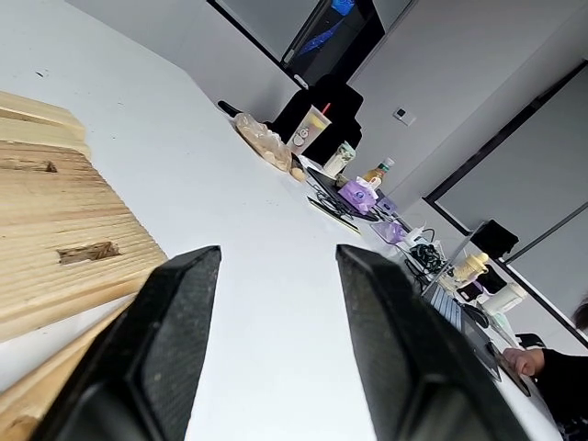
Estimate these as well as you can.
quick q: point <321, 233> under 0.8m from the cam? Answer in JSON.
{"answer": true}
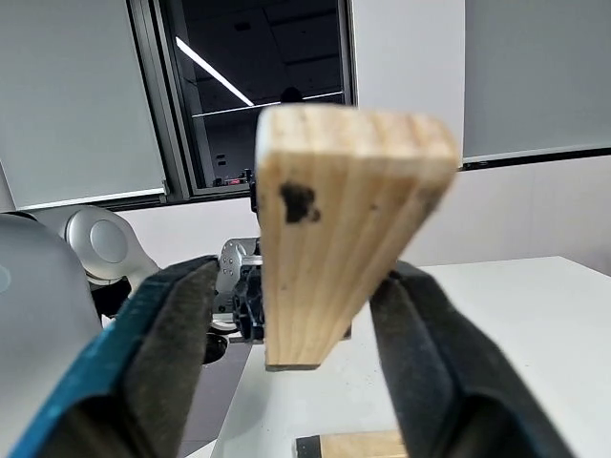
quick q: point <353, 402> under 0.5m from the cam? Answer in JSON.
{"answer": true}
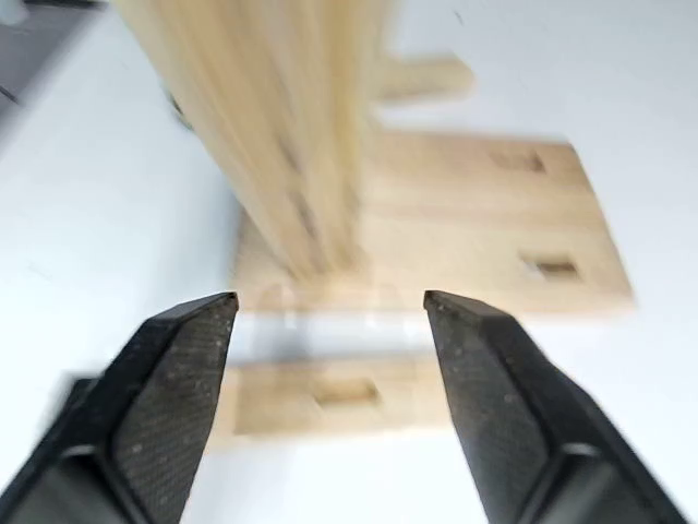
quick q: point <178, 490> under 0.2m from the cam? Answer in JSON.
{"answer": true}
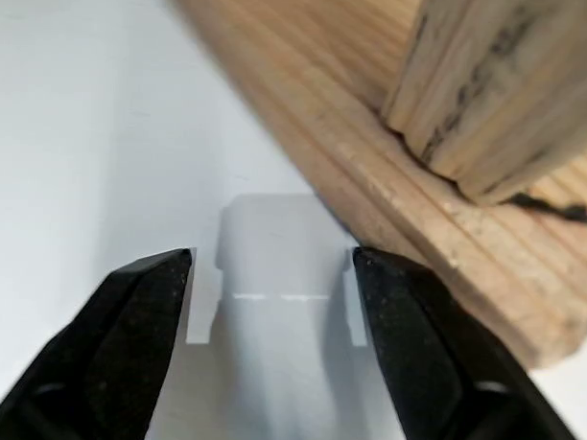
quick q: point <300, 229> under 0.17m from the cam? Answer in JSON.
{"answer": true}
